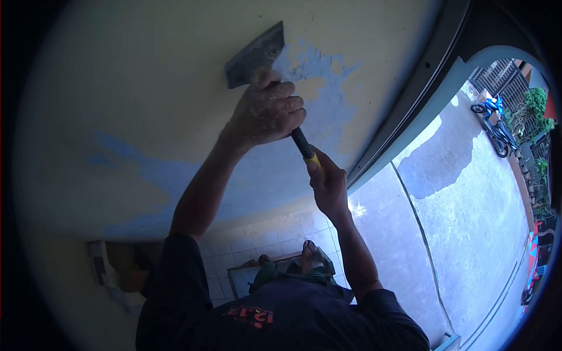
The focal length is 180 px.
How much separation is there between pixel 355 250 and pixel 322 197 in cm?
14.2

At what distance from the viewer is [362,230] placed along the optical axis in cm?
212.3

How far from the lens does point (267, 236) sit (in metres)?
2.130

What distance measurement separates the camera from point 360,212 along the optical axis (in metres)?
2.188

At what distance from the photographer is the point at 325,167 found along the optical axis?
30.8 cm

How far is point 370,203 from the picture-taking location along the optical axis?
225.7cm

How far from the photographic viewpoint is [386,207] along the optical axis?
2.213 m

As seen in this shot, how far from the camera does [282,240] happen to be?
2.092 meters

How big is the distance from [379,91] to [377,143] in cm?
29.3

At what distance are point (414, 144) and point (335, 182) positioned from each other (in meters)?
3.363

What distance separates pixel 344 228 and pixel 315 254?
120.3cm

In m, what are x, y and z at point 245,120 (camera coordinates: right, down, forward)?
(-0.056, -0.067, 0.230)

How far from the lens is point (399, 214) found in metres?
2.153

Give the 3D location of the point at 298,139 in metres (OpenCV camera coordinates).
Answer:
(0.016, -0.047, 0.272)

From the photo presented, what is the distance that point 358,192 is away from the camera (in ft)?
7.660

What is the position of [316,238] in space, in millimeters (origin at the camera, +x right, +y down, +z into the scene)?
(350, 835, 2102)
